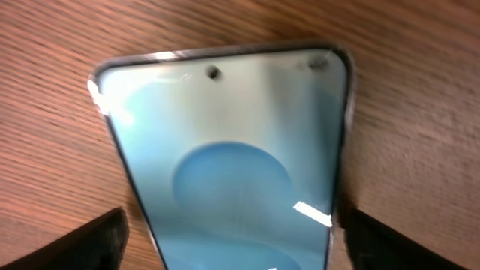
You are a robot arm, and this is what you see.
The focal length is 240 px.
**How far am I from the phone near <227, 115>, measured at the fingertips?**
44 millimeters

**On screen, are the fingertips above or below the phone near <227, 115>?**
below

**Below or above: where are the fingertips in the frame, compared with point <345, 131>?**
below

